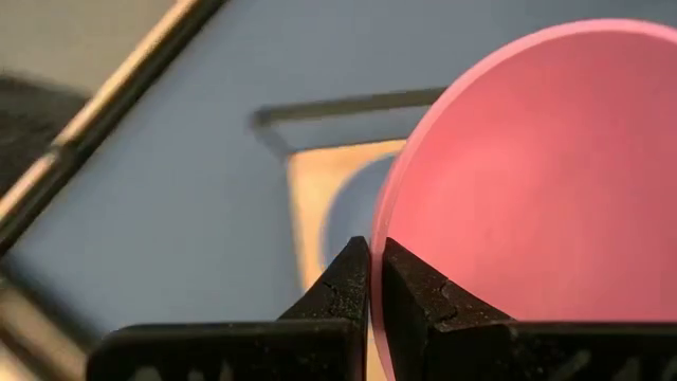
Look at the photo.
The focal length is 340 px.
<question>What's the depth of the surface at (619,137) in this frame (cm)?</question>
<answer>13cm</answer>
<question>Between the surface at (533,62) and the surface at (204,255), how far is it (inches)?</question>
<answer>14in</answer>
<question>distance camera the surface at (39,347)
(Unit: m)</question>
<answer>0.35m</answer>
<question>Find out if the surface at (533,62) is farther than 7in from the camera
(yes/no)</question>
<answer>no</answer>
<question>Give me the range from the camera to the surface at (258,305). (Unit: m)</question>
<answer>0.37m</answer>
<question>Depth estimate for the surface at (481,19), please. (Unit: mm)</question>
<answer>396mm</answer>
